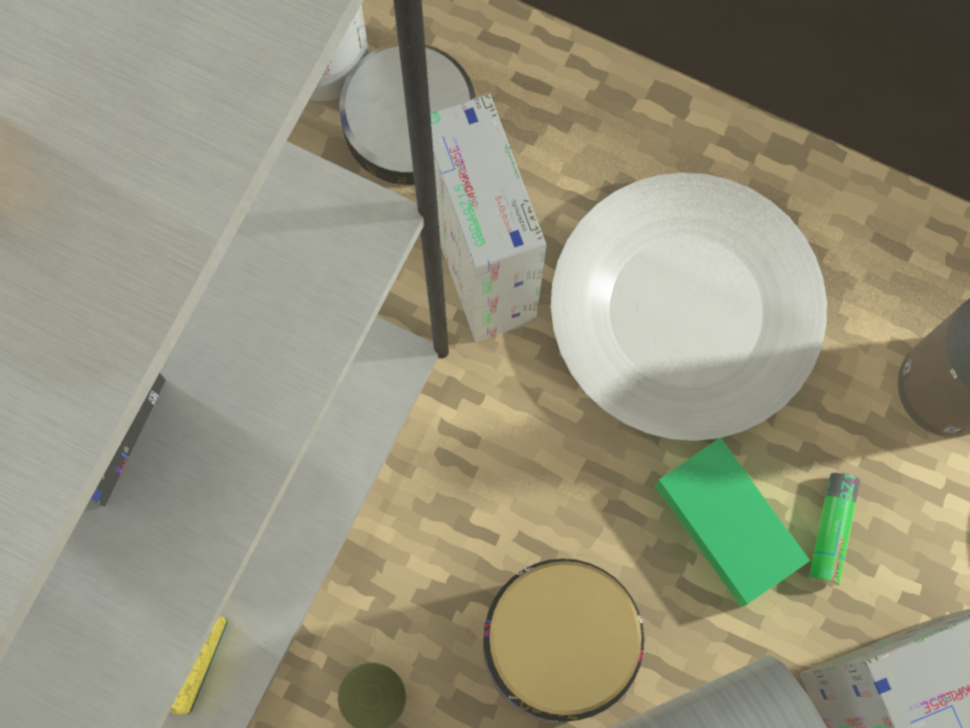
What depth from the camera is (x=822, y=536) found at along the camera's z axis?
0.995m

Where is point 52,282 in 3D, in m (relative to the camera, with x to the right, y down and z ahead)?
(-0.118, -0.022, 0.456)

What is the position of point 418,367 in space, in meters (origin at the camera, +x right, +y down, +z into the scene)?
(-0.041, 0.002, 1.019)

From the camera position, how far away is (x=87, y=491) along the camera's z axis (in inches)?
17.69

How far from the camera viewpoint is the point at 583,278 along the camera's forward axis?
1.030m

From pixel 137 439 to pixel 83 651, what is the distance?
0.305 ft

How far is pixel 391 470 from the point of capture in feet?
3.338

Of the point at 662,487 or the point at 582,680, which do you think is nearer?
the point at 582,680

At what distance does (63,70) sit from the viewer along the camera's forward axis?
469mm

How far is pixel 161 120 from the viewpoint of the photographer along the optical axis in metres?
0.466

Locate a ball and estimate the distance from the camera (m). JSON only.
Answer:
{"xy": [371, 696], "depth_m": 0.949}

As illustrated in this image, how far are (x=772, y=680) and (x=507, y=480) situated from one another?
0.386 meters

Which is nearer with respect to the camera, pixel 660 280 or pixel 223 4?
pixel 223 4

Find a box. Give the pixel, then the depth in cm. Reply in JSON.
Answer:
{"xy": [486, 219], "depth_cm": 87.5}

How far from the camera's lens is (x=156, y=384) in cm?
72.1

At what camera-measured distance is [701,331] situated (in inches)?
40.65

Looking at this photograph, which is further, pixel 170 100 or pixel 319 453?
pixel 319 453

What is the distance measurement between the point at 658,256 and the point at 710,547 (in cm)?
18.7

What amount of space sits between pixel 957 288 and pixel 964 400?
0.129 m
